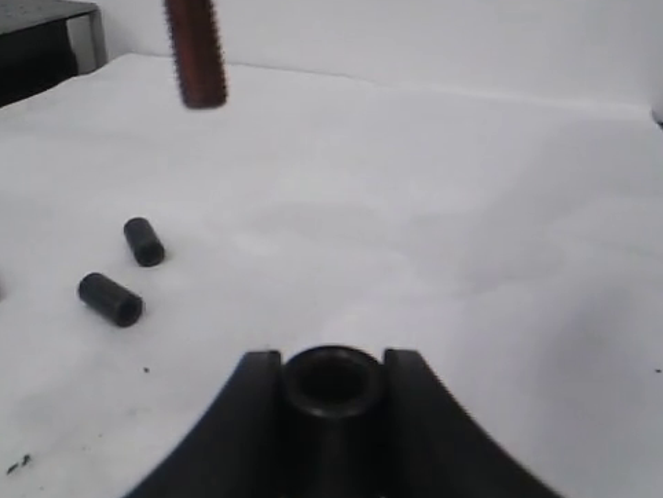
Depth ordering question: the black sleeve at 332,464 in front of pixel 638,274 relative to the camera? yep
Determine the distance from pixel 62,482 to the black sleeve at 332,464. Around 19.7 cm.
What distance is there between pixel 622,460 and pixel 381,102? About 46.3 cm.
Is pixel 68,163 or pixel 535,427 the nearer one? The closer one is pixel 535,427.
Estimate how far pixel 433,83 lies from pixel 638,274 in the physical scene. About 38.7 cm apart.
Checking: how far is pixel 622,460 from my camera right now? Looks like 28.3 cm.
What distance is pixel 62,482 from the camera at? Roughly 26.3 cm.
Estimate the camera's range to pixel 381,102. It's roughly 67.8 cm from the lens.
